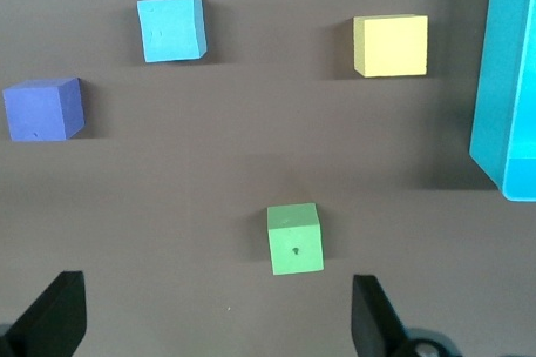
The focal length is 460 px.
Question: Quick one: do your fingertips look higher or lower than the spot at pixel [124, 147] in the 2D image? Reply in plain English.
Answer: The fingertips are lower in the 2D image.

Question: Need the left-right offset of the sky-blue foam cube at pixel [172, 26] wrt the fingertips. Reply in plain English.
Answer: The side offset from the fingertips to the sky-blue foam cube at pixel [172, 26] works out to 6.8 cm left.

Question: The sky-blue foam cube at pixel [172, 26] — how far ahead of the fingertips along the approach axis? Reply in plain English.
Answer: In the gripper's forward direction, the gap from the tips to the sky-blue foam cube at pixel [172, 26] measures 31.9 cm.

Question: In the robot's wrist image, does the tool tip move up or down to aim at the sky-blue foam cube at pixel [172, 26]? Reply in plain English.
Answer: Aiming the end effector at the sky-blue foam cube at pixel [172, 26] requires, in the camera image, a move up.

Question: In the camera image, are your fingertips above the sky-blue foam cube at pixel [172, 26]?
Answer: No.

